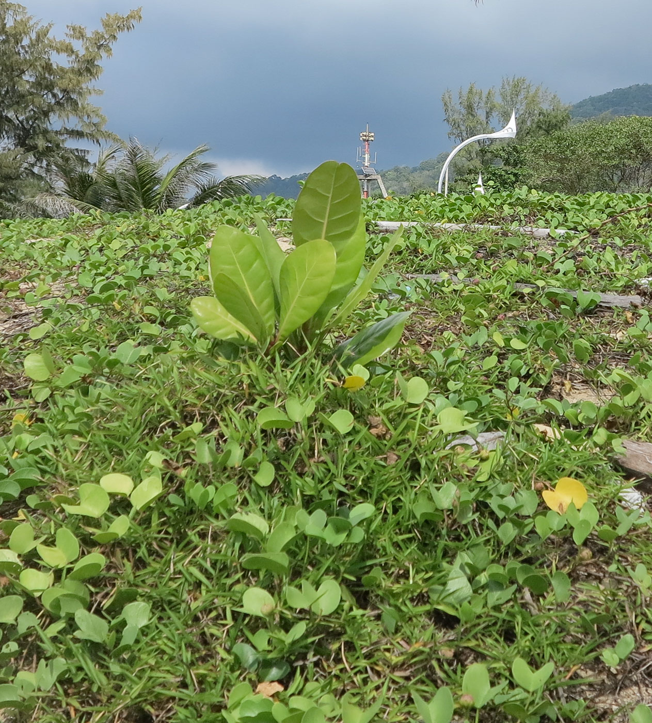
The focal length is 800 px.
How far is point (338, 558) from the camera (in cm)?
151.5
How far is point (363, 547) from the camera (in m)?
1.542
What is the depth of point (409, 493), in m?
1.591
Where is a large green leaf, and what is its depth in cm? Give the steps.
Location: (346, 269)
Edges: (319, 327), (363, 215)
Span in the image = √((363 - 319)² + (327 - 215)²) = 120 px
Real span ≈ 26.7 cm
Depth = focal length × real span / span in the image = 800 × 26.7 / 120 = 178.0 cm
